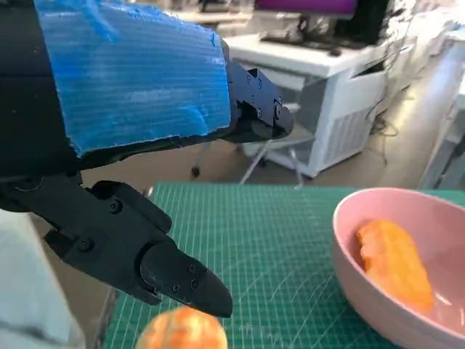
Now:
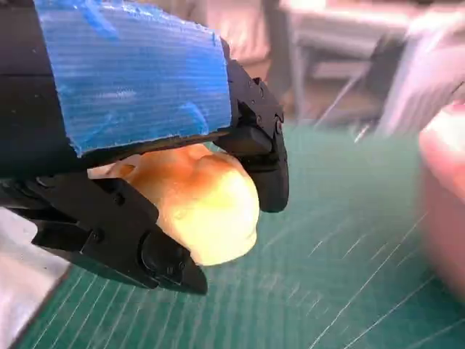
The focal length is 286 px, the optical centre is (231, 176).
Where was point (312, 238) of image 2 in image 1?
[267, 291]
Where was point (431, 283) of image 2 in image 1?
[343, 313]
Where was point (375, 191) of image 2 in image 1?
[307, 246]
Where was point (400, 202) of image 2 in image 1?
[324, 253]
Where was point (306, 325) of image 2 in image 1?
out of view
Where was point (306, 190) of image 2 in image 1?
[259, 250]
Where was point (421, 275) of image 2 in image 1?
[336, 311]
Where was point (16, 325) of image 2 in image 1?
out of view
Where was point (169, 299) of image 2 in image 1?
out of view
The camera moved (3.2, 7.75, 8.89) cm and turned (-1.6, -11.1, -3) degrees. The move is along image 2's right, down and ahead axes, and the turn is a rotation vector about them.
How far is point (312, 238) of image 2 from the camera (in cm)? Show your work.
Match in image 1: (267, 291)
Lens distortion: small
With the camera's turn undone = (267, 291) rotated by (1.6, 11.1, 3) degrees = (318, 290)
Shift in y = 290 − 238 = 52 px
Pixels from centre = 290 − 176 = 114 px
Depth = (focal length × move down − pixels from centre × move ahead) / shift = (286 × 7.75 − 114 × 8.89) / 52 = (2216.5 − 1013.46) / 52 = 1203.04 / 52 = 23.1 cm
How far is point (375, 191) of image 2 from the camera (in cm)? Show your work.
Match in image 1: (307, 246)
Lens distortion: small
With the camera's turn undone = (307, 246) rotated by (1.6, 11.1, 3) degrees = (366, 248)
Shift in y = 248 − 191 = 57 px
Pixels from centre = 248 − 176 = 72 px
Depth = (focal length × move down − pixels from centre × move ahead) / shift = (286 × 7.75 − 72 × 8.89) / 57 = (2216.5 − 640.08) / 57 = 1576.42 / 57 = 27.7 cm
